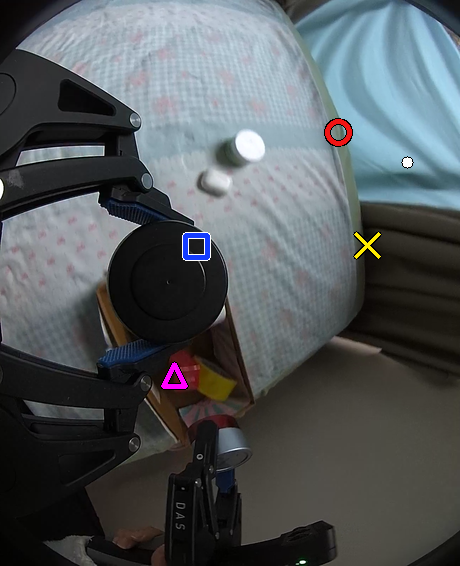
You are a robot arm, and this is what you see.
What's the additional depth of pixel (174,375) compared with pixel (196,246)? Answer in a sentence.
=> It's 20.3 cm deeper.
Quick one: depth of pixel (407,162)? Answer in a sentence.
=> The camera is 56.7 cm from pixel (407,162).
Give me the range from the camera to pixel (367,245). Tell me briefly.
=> 71.0 cm.
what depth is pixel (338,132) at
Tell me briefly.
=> About 52.5 cm from the camera.
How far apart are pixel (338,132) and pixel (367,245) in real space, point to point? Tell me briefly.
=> Looks like 42.2 cm.
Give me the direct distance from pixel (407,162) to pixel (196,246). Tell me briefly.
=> Best guess: 93.6 cm.
